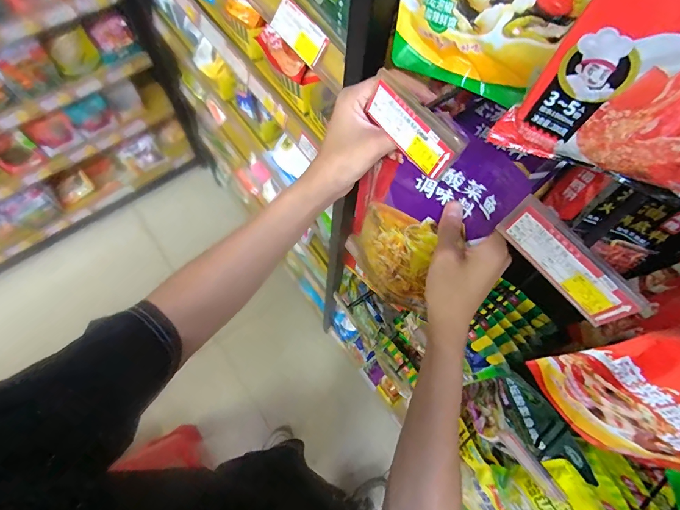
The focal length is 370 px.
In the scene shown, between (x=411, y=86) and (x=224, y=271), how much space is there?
0.832ft

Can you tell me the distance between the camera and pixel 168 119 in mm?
1505

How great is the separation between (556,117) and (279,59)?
46.4cm

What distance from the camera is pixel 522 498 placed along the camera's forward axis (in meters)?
0.655

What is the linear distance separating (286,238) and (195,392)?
1.381 metres

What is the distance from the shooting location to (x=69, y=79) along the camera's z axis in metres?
1.148

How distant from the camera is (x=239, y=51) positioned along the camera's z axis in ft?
2.178

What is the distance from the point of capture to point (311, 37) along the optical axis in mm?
423

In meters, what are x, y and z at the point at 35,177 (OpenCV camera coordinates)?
(-1.086, -0.277, 1.305)

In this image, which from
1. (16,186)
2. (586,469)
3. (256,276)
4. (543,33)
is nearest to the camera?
(543,33)

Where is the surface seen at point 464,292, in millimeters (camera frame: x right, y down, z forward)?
(117, 35, 344)

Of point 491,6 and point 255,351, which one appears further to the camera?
point 255,351

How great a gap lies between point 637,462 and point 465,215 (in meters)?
0.567

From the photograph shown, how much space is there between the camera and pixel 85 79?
1.175m

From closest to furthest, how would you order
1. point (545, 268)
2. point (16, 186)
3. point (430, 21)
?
point (545, 268)
point (430, 21)
point (16, 186)

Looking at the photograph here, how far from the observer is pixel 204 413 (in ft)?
4.910

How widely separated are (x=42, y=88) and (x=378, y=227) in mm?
1255

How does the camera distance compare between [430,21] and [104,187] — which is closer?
[430,21]

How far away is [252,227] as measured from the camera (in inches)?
14.87

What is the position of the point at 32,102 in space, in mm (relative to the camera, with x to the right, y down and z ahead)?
(-946, -469, 1126)

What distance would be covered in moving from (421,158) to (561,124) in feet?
0.349

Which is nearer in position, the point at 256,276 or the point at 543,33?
the point at 543,33

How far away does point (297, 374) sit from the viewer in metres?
1.555
